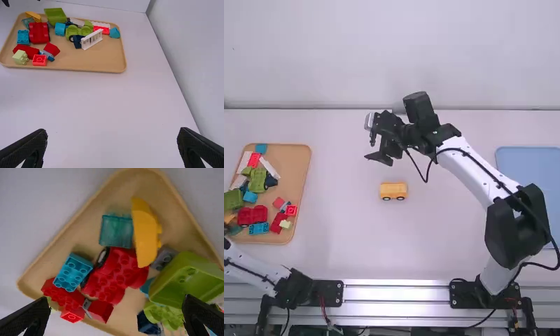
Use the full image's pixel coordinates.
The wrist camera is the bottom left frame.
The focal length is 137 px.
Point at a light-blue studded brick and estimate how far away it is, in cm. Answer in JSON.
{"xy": [72, 272], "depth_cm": 17.9}
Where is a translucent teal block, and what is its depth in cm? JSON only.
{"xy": [116, 231], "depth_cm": 13.7}
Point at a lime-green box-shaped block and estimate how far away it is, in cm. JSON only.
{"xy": [187, 280], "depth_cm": 16.9}
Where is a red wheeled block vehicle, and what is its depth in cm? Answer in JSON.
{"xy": [115, 272], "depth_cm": 16.7}
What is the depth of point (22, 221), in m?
0.158
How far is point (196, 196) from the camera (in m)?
0.133
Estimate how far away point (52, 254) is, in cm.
18.6
